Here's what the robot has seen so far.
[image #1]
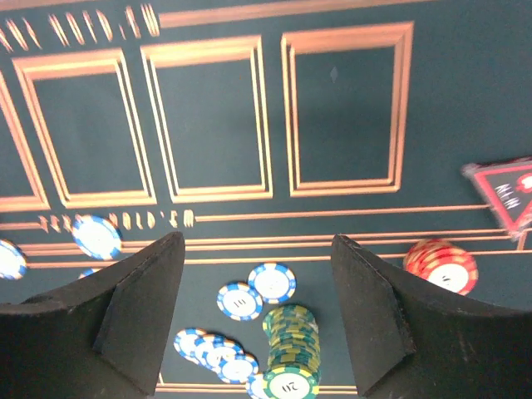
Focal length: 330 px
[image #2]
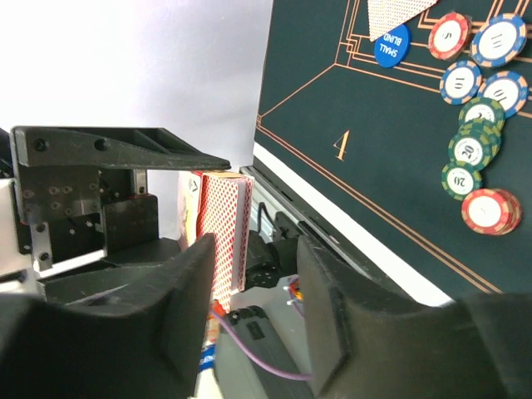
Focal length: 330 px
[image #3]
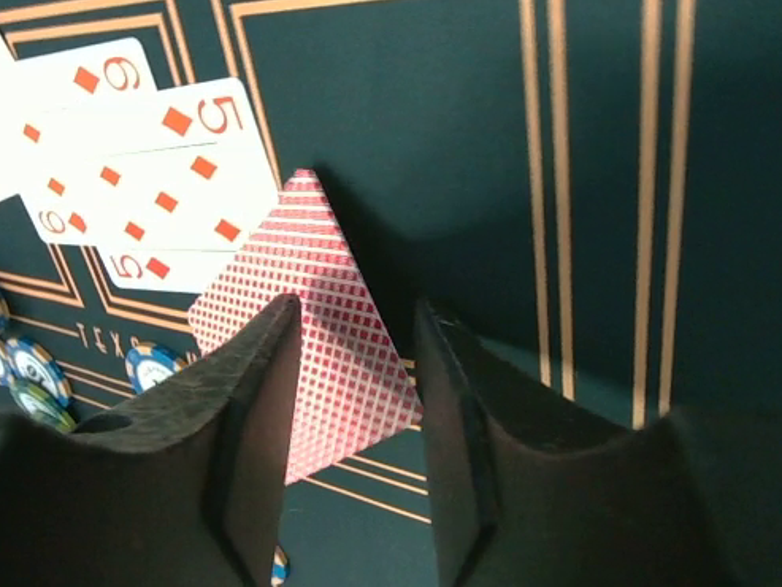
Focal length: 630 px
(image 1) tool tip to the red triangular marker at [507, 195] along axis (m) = 0.063
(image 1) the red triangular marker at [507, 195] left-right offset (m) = 0.171 right
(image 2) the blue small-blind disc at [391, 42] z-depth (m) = 0.372
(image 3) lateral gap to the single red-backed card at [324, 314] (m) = 0.008 left
